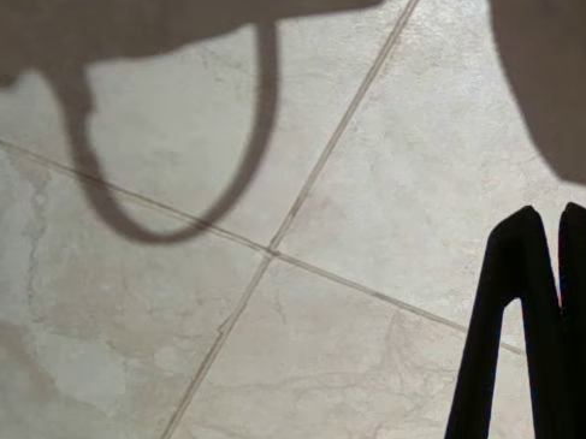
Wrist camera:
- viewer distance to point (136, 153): 0.323 m.
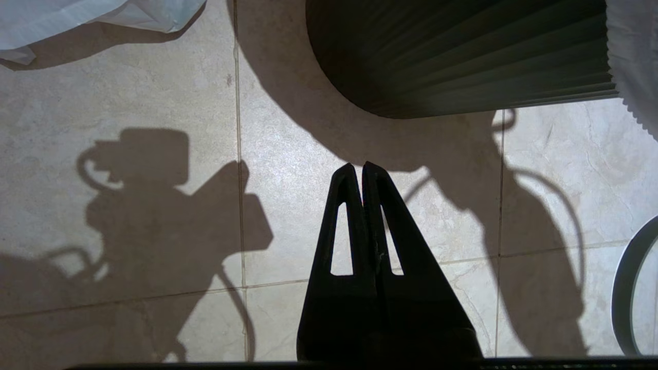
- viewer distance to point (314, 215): 0.338 m.
